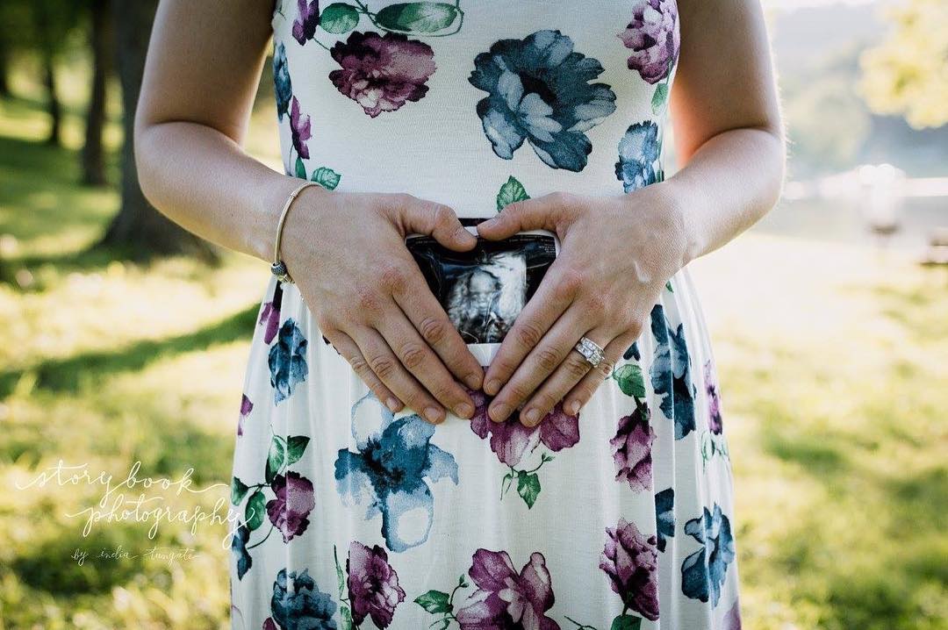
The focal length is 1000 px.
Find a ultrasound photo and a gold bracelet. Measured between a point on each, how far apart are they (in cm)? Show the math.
Ultrasound photo: at (484, 282), depth ≈ 60.3 cm
Gold bracelet: at (276, 259), depth ≈ 64.1 cm
Gap in the image plane ≈ 13.4 cm
Depth gap = 64.1 - 60.3 = 3.8 cm
Total distance = √(gap in the image plane² + depth gap²) = √(13.4² + 3.8²) = 13.9 cm
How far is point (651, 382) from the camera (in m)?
0.676
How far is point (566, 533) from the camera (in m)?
0.637
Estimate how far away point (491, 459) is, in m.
0.623
